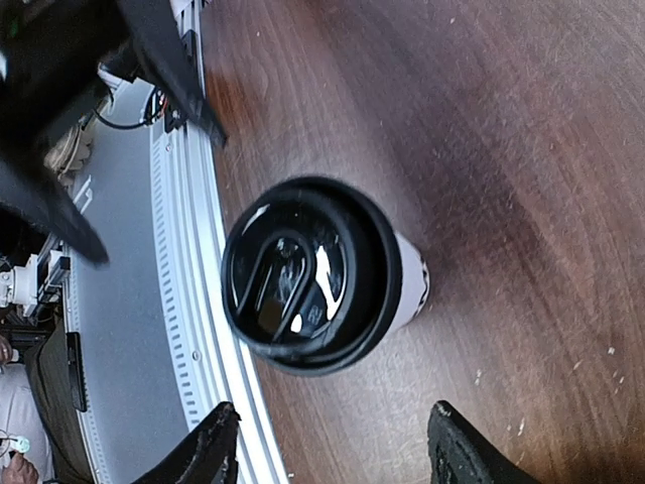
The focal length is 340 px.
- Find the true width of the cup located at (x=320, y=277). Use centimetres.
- 7.6 cm
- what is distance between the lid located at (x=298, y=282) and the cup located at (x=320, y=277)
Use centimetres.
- 1.0 cm
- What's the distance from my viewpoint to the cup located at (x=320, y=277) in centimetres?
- 12.7 cm
